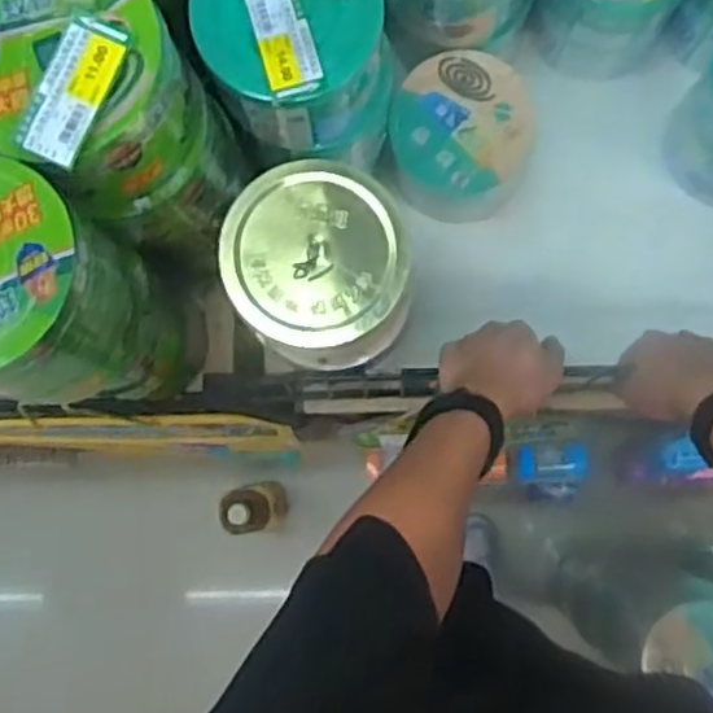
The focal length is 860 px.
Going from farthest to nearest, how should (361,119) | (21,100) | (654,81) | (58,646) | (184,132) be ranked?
(58,646), (654,81), (361,119), (184,132), (21,100)

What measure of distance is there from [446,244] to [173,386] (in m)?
0.31

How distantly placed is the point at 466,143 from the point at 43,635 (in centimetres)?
171.4

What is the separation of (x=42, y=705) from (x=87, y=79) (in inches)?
73.38

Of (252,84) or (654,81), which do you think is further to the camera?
(654,81)

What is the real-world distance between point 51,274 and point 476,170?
0.44 m

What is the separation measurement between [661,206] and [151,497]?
1.53 meters

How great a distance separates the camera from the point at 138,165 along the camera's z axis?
55.1 cm

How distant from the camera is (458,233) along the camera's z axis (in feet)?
2.93

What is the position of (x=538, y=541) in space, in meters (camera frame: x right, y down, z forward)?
(0.359, 0.364, 1.707)

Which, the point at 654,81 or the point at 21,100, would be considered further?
the point at 654,81

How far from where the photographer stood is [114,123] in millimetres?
513

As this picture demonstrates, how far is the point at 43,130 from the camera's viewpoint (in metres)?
0.50

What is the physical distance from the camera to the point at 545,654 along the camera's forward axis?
0.63 m

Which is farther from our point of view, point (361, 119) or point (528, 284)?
point (528, 284)

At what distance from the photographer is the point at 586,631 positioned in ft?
3.78

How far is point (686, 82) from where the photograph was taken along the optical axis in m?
0.86

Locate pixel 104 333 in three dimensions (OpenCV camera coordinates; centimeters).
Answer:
(-16.6, -1.5, 56.9)

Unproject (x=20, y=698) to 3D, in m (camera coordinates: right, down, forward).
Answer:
(-0.760, 0.772, 1.965)

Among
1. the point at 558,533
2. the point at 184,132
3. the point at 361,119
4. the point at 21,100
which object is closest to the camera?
the point at 21,100

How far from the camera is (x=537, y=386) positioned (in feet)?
2.20

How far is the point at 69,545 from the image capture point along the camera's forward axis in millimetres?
2057

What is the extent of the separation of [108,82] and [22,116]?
5.4 cm
